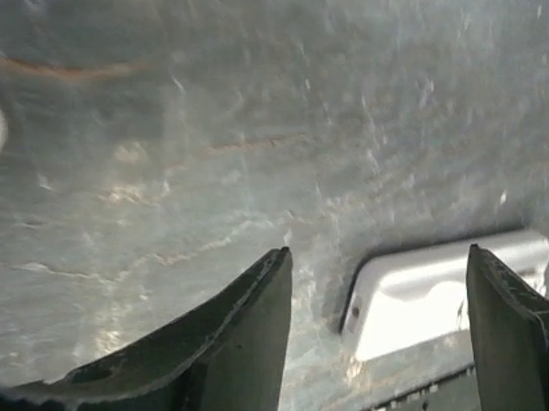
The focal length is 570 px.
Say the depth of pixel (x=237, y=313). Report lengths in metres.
Estimated at 0.102 m.
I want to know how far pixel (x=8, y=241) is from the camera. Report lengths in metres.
Somewhere near 0.168 m.
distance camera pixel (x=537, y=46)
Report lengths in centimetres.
23.6 cm from the camera.
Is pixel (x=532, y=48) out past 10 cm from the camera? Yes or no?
yes
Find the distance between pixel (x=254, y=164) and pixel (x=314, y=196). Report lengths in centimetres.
Close to 3.1 cm.
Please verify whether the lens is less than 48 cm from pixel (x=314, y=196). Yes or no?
yes
